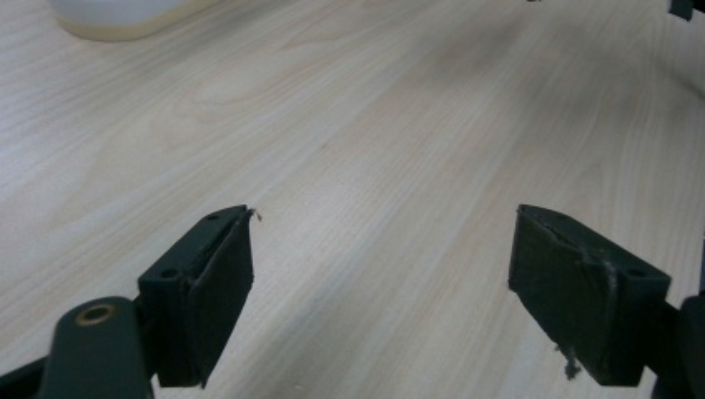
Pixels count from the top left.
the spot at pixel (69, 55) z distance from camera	195 millimetres
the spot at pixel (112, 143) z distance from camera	167 millimetres
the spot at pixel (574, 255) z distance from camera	72 millimetres
